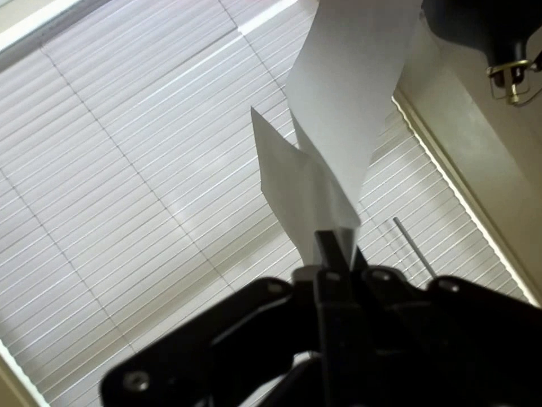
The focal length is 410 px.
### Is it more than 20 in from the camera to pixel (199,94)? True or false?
true

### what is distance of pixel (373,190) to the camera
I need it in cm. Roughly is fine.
The camera is 83 cm from pixel (373,190).

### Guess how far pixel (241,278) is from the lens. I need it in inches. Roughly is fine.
Roughly 31 in.

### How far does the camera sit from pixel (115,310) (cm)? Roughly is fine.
Somewhere near 75 cm.

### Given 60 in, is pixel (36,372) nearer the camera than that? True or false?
true

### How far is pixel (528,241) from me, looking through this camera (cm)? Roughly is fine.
Roughly 80 cm.

